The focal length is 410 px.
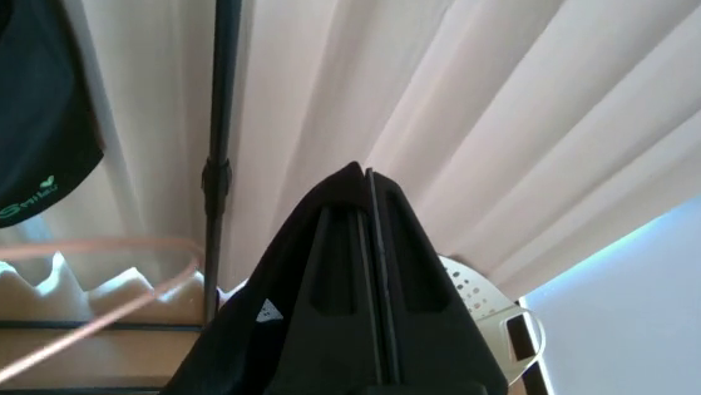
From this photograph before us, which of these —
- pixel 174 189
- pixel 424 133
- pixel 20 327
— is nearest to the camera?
pixel 424 133

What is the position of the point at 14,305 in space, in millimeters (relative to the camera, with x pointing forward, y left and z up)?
(1023, 886, -285)

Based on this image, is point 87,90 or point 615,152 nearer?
point 87,90

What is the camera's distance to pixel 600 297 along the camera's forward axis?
1.14 metres

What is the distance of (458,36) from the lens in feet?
1.88

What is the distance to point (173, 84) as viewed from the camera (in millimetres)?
647

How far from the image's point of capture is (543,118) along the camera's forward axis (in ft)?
2.37

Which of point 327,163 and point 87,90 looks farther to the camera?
point 327,163

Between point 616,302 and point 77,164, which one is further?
point 616,302

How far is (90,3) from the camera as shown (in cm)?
46.9

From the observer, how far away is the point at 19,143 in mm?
497

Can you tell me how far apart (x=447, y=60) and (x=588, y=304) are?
92.4cm

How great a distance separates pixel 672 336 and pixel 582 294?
24.7 centimetres

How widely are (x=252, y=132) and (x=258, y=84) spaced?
102 mm

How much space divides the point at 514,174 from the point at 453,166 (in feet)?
0.47

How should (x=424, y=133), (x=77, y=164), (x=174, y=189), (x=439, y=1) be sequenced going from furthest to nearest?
1. (x=174, y=189)
2. (x=424, y=133)
3. (x=77, y=164)
4. (x=439, y=1)

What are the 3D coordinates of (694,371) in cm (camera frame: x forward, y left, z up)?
(90.8, -74.5, -37.9)

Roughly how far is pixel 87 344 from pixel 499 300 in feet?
3.61

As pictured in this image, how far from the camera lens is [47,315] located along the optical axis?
3.390 ft

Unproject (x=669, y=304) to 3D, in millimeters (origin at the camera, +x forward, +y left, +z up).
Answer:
(977, -744, -250)

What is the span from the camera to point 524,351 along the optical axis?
1.11 m

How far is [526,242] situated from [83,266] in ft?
3.72

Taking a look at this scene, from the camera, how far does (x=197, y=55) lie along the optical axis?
602 millimetres
